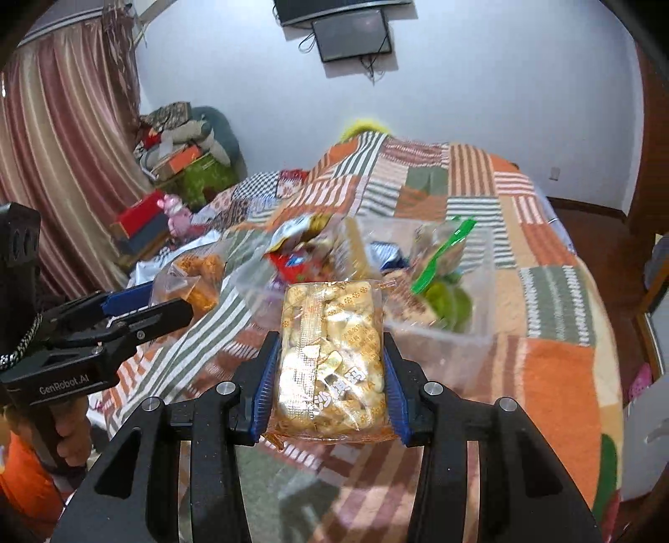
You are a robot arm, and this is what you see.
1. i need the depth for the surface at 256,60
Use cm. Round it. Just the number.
114
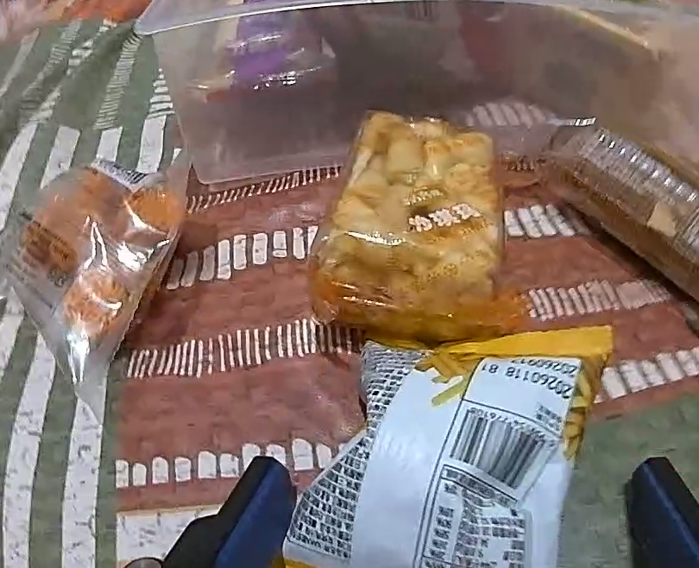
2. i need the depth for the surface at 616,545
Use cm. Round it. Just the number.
10
